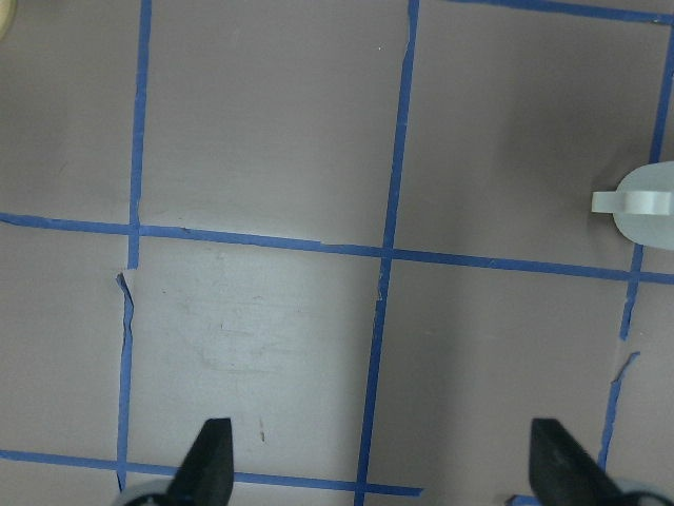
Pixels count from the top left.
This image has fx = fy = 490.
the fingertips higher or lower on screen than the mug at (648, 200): Lower.
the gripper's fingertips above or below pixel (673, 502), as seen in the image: Above.
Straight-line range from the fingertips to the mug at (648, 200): 12.8 inches.
